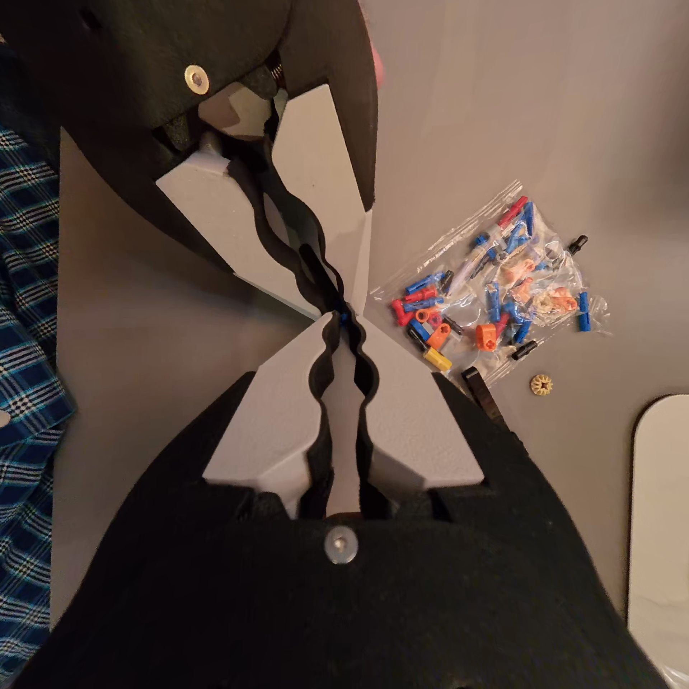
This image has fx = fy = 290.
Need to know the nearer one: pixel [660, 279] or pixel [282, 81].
Pixel [282, 81]
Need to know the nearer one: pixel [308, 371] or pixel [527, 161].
Pixel [308, 371]
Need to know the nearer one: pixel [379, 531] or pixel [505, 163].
Pixel [379, 531]
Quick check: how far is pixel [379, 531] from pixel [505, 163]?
Approximately 20.9 cm
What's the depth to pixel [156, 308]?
Approximately 16.6 cm
